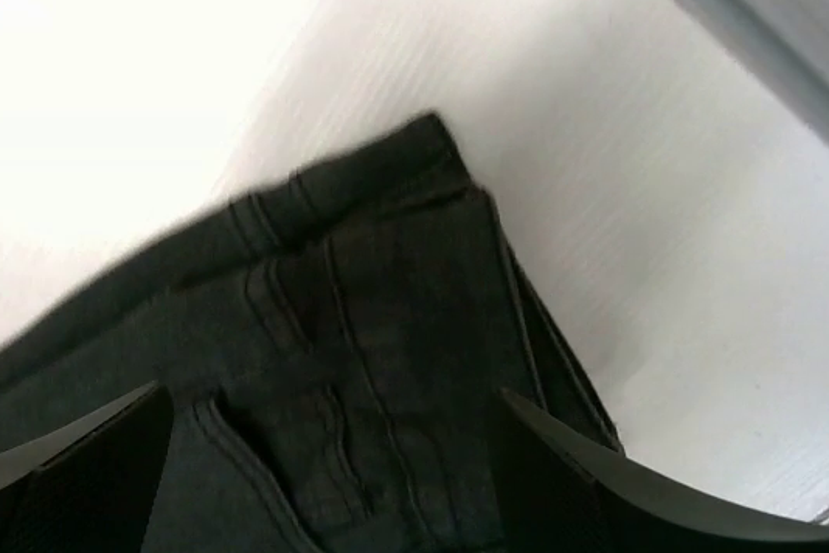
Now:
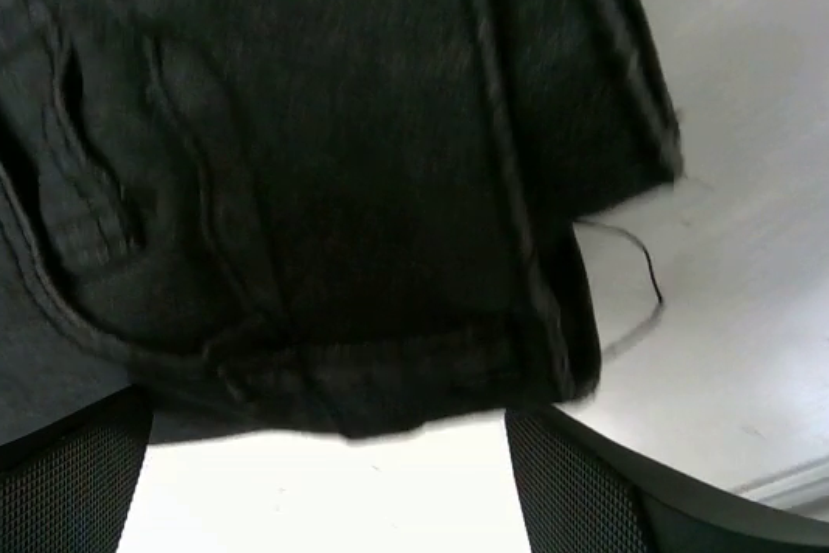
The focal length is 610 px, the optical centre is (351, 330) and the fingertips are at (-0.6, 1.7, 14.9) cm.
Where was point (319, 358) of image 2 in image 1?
out of view
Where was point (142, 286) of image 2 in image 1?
[367, 534]
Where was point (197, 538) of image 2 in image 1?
out of view
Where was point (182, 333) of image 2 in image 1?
out of view
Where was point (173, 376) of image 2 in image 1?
out of view
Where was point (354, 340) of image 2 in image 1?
[492, 547]
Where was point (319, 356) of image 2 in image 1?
out of view
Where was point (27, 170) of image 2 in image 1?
[283, 476]
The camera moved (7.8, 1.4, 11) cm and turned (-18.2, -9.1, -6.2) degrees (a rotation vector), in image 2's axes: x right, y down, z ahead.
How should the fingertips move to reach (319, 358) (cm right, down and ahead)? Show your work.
Same point in image 1: out of view, so can't triangulate
Depth ≈ 13.4 cm
Right of the camera = (x - centre x) · depth / focal length = (319 - 351) · 13.4 / 610 = -0.7 cm
Down from the camera = (y - centre y) · depth / focal length = (358 - 330) · 13.4 / 610 = 0.6 cm
From the fingertips = (right, down, depth) - fingertips = (-0.7, 0.6, 13.4) - (-0.6, 1.7, 14.9) = (-0.1, -1.1, -1.5) cm
Would closing now pinch that exact spot? no
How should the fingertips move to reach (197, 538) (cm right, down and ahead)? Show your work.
Same point in image 1: out of view, so can't triangulate
Depth ≈ 30.8 cm
Right of the camera = (x - centre x) · depth / focal length = (197 - 351) · 30.8 / 610 = -7.8 cm
Down from the camera = (y - centre y) · depth / focal length = (538 - 330) · 30.8 / 610 = 10.5 cm
From the fingertips = (right, down, depth) - fingertips = (-7.8, 10.5, 30.8) - (-0.6, 1.7, 14.9) = (-7.2, 8.8, 15.9) cm
Would closing now pinch that exact spot? no
